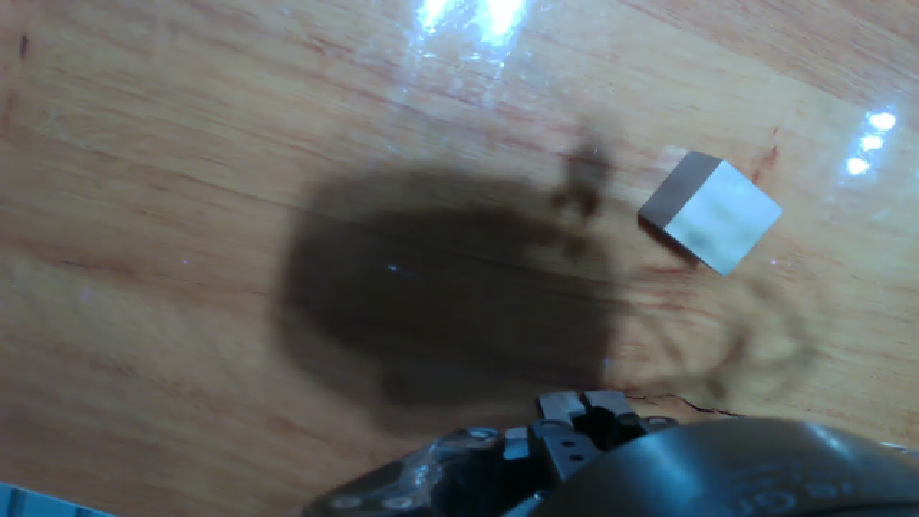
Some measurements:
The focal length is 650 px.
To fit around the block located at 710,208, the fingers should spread 2.6in.
